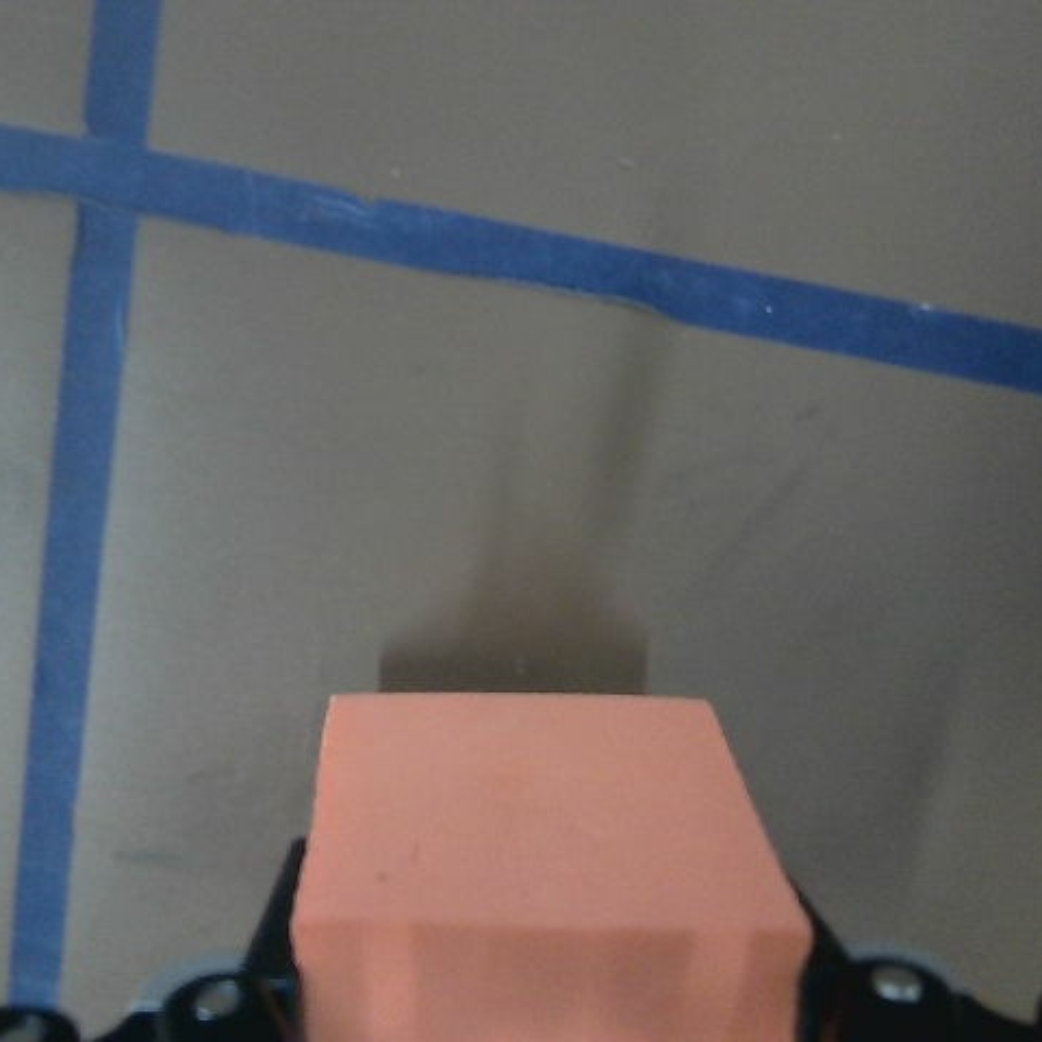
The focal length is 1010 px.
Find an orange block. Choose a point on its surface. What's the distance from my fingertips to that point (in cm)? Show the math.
Where the fingertips would meet: at (522, 888), depth ≈ 16.0 cm
Orange block: at (537, 867), depth ≈ 12.1 cm
Ahead = object depth − fingertip depth = 12.1 − 16.0 = -3.9 cm
Right of the fingertips ≈ -0.1 cm
Down from the fingertips ≈ -1.7 cm
Total distance = √(ahead² + right² + down²) = √((-3.9)² + (-0.1)² + (-1.7)²) = 4.3 cm
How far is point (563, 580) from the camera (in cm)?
17.2
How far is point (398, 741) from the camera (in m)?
0.144
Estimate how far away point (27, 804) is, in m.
0.185
